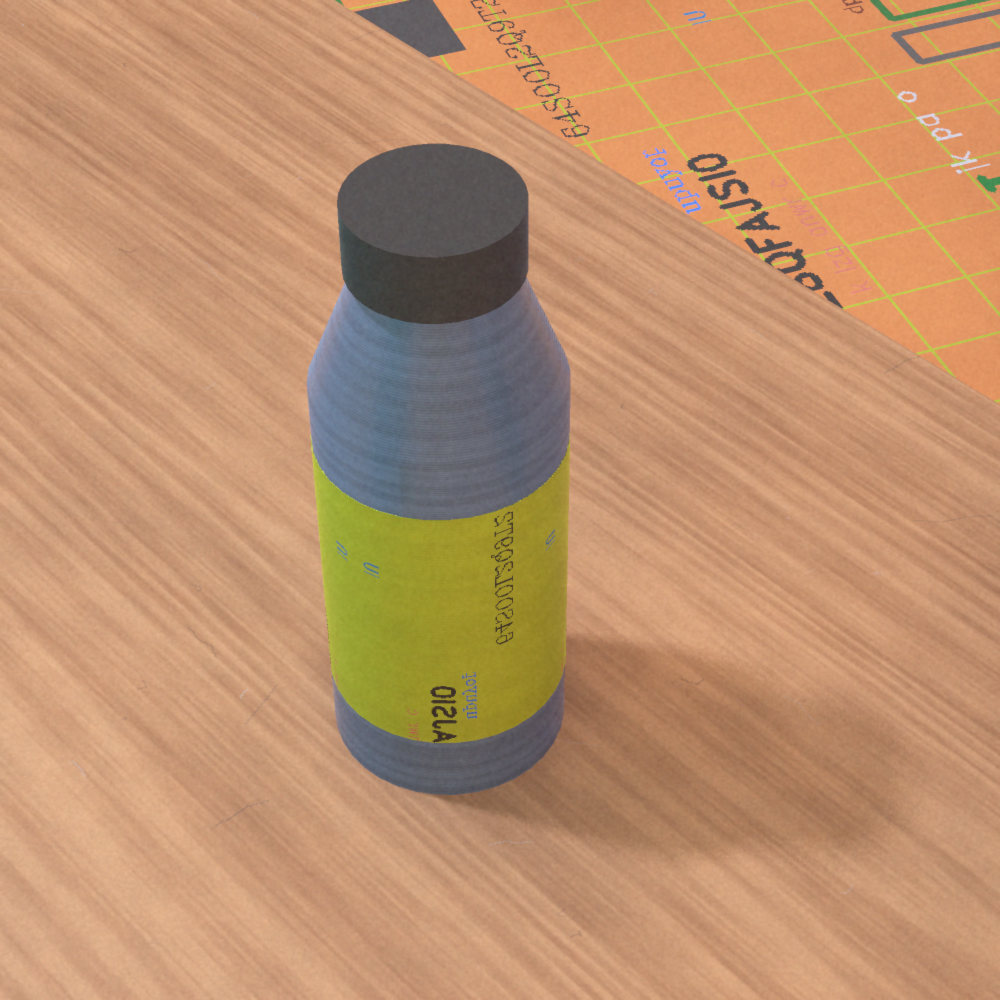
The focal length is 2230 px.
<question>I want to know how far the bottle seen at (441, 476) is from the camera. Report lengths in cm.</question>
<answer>36.0 centimetres</answer>
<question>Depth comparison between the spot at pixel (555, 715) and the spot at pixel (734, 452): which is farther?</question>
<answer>The spot at pixel (734, 452)</answer>
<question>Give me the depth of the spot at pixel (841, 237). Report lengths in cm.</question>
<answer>54.0 centimetres</answer>
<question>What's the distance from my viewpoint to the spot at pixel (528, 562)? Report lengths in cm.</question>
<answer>38.1 centimetres</answer>
